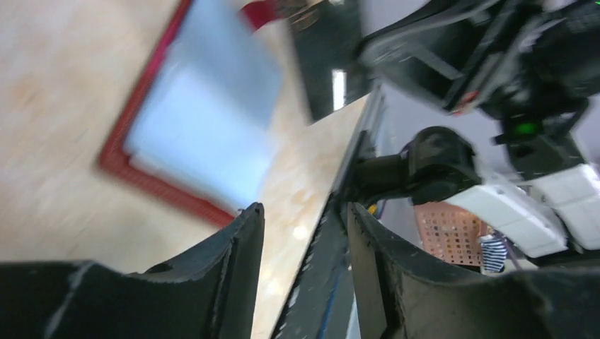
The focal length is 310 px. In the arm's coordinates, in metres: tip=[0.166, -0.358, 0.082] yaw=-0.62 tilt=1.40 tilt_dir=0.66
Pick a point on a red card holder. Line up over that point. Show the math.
Red card holder: pixel (259, 13)
Going straight down, the gripper lands at: (207, 222)
Gap right in the picture ≈ 0.011 m
Gap up in the picture ≈ 0.167 m
Picture right, in the arm's axes = (cos(yaw), sin(yaw)) = (cos(-0.62), sin(-0.62)) = (0.814, -0.581)
Picture up, in the arm's axes = (-sin(yaw), cos(yaw)) = (0.581, 0.814)
Move = gap right * picture right + gap up * picture up = 0.011 * (0.814, -0.581) + 0.167 * (0.581, 0.814) = (0.106, 0.130) m
Target = tip + move = (0.166, -0.358) + (0.106, 0.130) = (0.272, -0.228) m
Distance to move = sqrt(0.106^2 + 0.130^2) = 0.168 m
Lined up before the move (within 0.02 m)? 0.168 >= 0.02, so no
